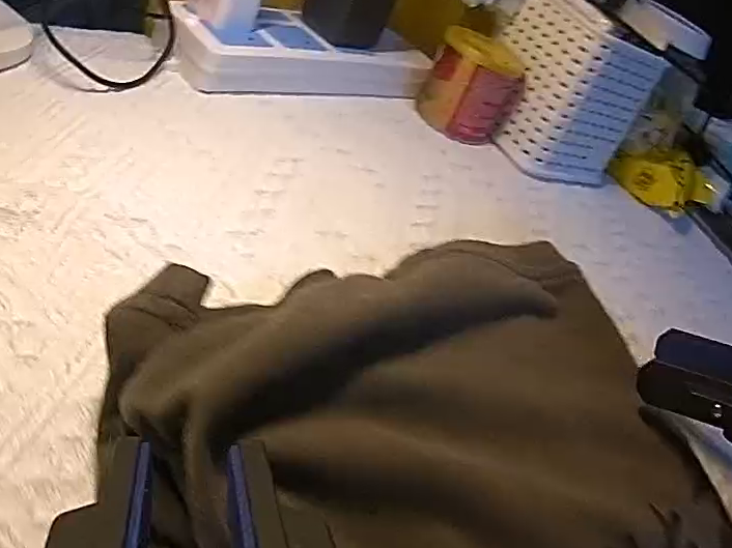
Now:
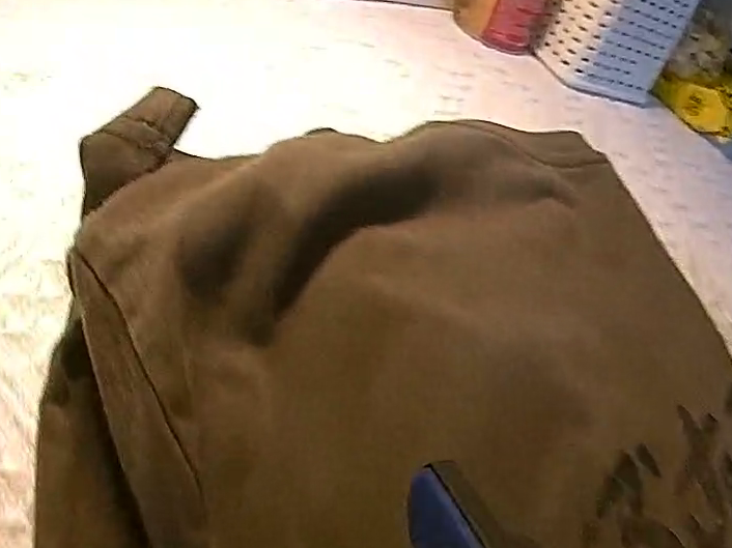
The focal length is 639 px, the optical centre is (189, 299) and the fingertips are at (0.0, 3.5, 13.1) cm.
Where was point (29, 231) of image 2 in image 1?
[40, 404]
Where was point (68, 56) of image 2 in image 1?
[50, 183]
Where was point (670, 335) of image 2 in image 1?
[644, 436]
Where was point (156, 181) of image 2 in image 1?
[181, 347]
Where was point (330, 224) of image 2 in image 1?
[347, 367]
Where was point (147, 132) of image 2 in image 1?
[177, 309]
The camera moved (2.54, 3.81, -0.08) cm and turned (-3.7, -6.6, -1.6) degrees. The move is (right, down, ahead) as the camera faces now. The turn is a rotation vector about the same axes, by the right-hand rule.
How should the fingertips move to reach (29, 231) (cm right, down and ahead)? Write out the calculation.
Match in image 1: (40, 404)
Lens distortion: small
Corrected for the turn = (40, 404) rotated by (3.7, 6.6, 1.6) degrees = (115, 357)
Disparity in y = 357 − 231 = 126 px
Pixels from centre = 357 − 299 = 58 px
Depth = (focal length × move down − pixels from centre × move ahead) ÷ disparity = (639 × 3.81 − 58 × (-0.08)) ÷ 126 = (2434.59 − (-4.64)) ÷ 126 = 2439.23 ÷ 126 = 19.4 cm
Right of the camera = (x − centre x) × depth ÷ focal length = (29 − 189) × 19.4 ÷ 639 = -4.9 cm
Down from the camera = (y − centre y) × depth ÷ focal length = (231 − 299) × 19.4 ÷ 639 = -2.1 cm
From the fingertips = (right, down, depth) − fingertips = (-4.9, -2.1, 19.4) − (0.0, 3.5, 13.1) = (-4.9, -5.6, 6.3) cm
Would the fingertips close on that exact spot? no
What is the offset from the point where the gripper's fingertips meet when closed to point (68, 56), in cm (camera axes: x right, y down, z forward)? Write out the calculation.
Match in image 1: (50, 183)
Lens distortion: too large to triangulate
Depth by eye ≈ 25.1 cm
Right of the camera ≈ -5.0 cm
Down from the camera ≈ -10.2 cm
From the fingertips = (right, down, depth) − fingertips = (-5.0, -10.2, 25.1) − (0.0, 3.5, 13.1) = (-5.0, -13.7, 12.0) cm
Would the fingertips close on that exact spot? no
